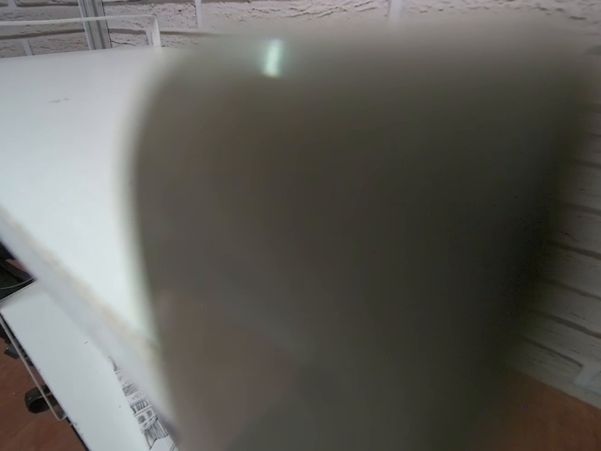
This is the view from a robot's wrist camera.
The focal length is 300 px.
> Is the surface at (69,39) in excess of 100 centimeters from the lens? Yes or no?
no
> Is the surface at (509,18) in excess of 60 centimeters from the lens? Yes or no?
no
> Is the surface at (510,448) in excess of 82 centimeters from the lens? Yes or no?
no
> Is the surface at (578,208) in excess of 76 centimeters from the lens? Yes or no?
no
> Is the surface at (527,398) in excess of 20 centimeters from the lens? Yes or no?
yes
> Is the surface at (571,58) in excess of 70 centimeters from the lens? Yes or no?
no
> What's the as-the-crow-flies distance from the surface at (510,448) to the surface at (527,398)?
Estimated: 7 centimeters.
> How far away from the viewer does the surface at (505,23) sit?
Roughly 33 centimeters from the viewpoint.
